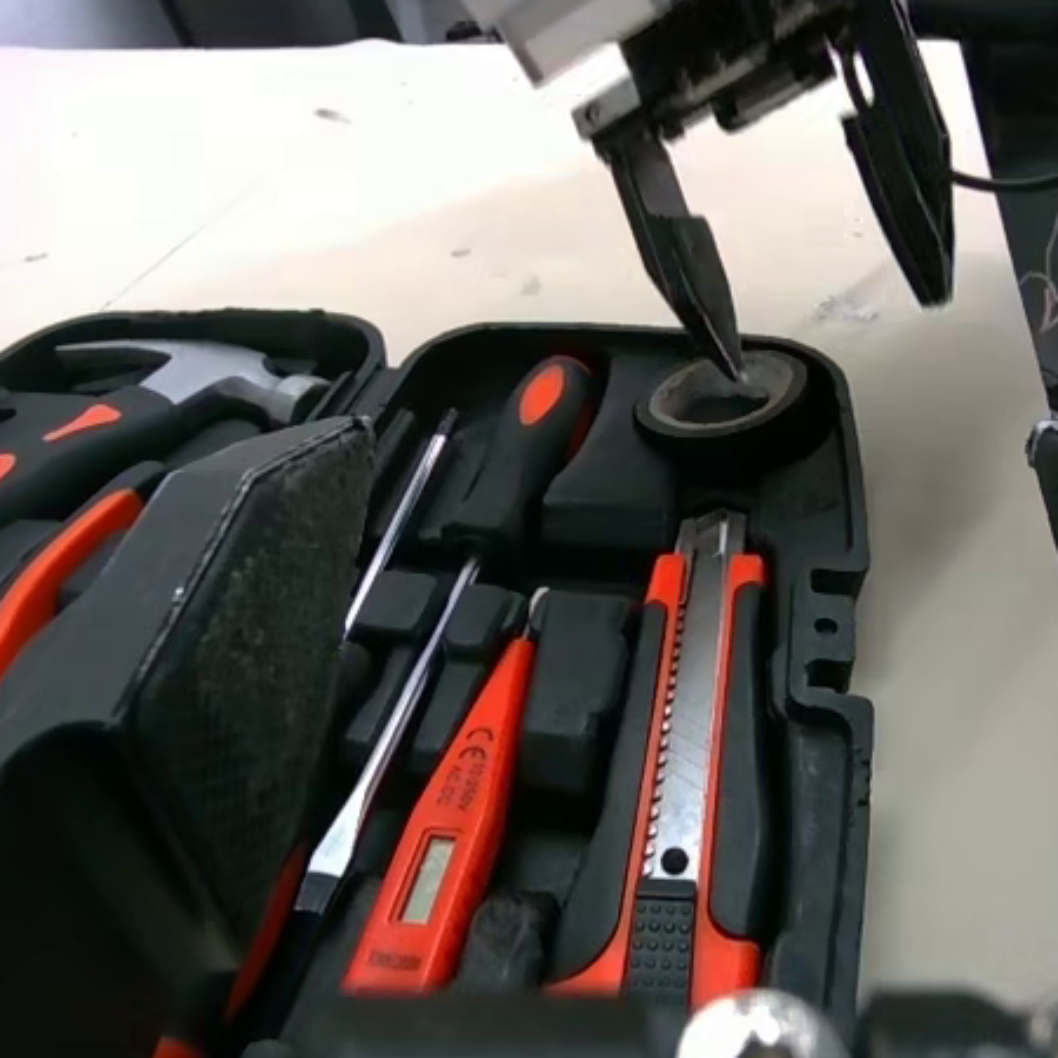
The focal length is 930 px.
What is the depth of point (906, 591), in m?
0.269
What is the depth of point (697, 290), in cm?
28.2
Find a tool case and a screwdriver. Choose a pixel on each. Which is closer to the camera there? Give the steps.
Tool case: pixel (116, 828), depth ≈ 5.8 cm
Screwdriver: pixel (407, 951), depth ≈ 16.8 cm
Comparison: 5.8 < 16.8
Answer: tool case
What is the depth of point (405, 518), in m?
0.255
